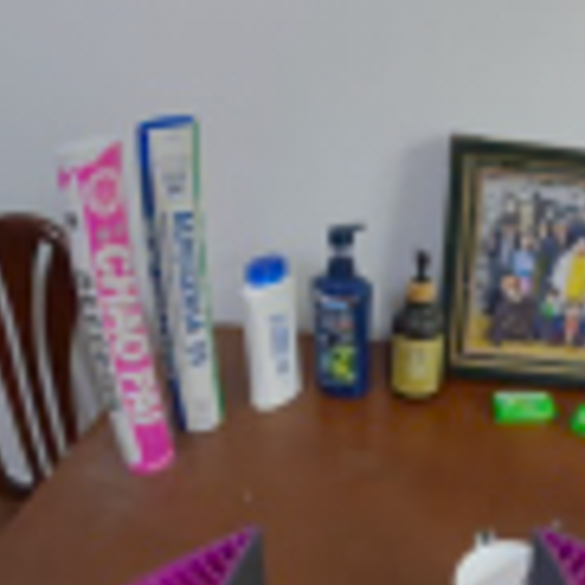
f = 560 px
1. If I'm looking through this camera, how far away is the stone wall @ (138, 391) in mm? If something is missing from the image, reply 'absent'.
absent
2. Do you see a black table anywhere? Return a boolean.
False
